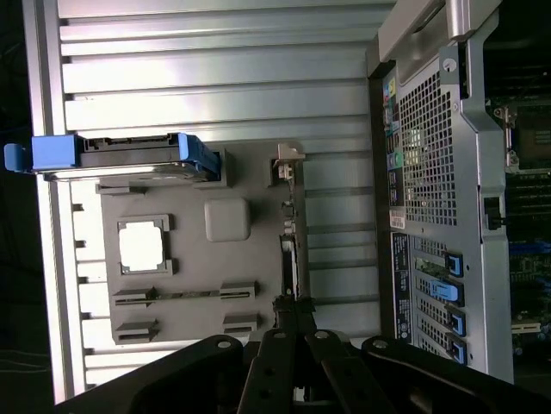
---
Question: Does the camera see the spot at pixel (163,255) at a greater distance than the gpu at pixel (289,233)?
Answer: yes

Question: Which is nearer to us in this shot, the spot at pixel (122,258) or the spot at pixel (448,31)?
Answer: the spot at pixel (448,31)

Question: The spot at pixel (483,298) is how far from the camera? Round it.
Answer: 21cm

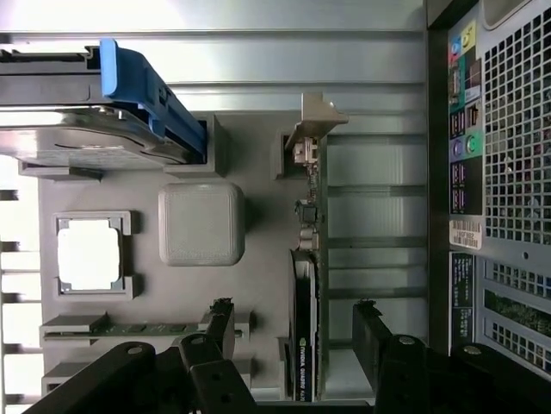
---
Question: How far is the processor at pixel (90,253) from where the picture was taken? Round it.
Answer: 24cm

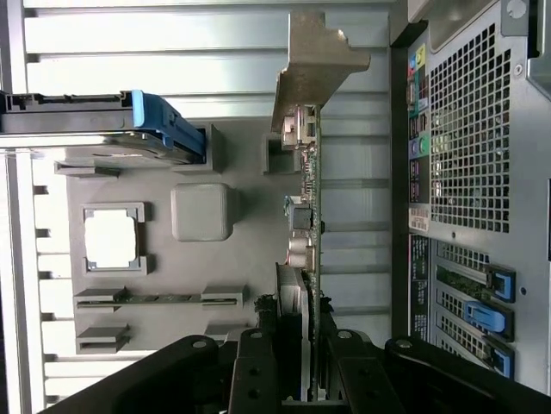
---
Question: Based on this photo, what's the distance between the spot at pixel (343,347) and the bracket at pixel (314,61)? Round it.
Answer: 9cm

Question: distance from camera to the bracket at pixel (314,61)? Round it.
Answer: 11cm

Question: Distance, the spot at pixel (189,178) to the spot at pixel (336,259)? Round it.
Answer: 16cm

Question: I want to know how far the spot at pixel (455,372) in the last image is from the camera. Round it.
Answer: 9cm

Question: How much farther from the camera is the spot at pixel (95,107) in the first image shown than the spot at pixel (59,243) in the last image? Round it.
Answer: 5cm

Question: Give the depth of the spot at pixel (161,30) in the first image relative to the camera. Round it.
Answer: 37cm

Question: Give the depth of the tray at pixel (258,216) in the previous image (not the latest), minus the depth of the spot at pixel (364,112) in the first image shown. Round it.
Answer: -11cm

